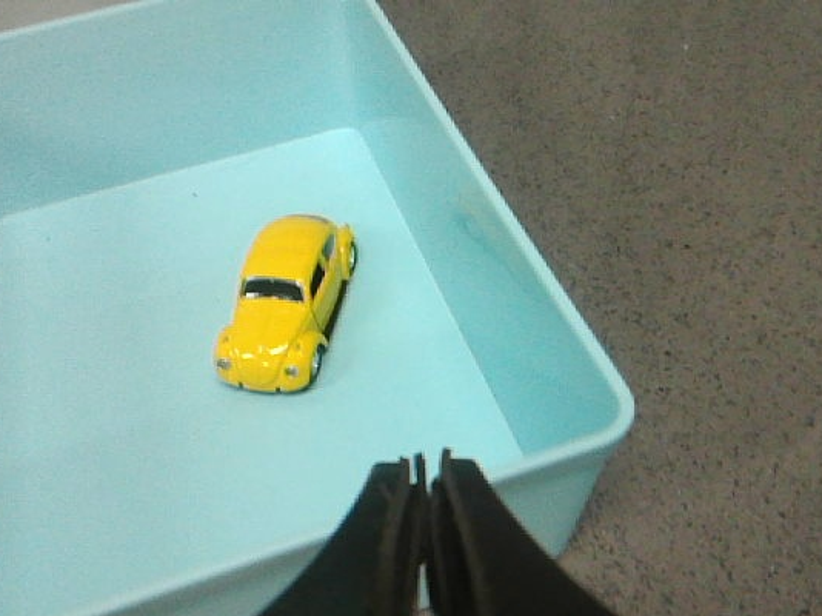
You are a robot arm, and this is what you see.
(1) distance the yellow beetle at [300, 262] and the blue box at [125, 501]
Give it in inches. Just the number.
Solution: 5.0
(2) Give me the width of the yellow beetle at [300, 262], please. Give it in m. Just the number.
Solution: 0.046
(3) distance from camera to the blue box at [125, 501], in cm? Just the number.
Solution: 31.8
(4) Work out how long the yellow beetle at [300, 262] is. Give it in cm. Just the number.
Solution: 9.0
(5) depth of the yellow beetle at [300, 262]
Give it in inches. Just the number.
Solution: 13.6
